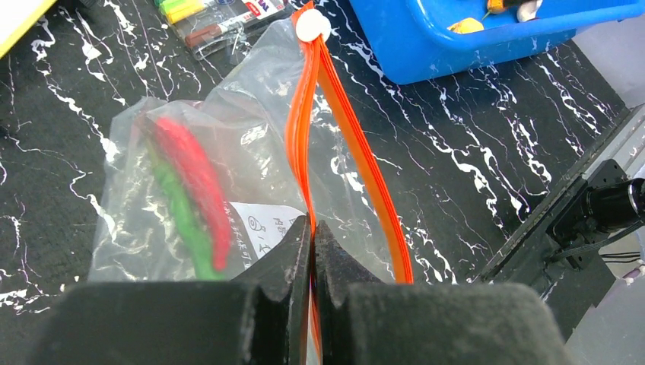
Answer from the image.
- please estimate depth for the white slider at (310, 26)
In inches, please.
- 6.3 in or so.
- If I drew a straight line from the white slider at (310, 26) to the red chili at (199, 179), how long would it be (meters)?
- I'd say 0.206 m.
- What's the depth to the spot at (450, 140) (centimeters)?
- Somewhere near 43.4 cm.
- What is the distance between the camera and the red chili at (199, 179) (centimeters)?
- 31.8 cm from the camera.
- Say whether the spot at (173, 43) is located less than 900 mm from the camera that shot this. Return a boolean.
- true
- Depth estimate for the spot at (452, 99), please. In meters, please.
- About 0.455 m.
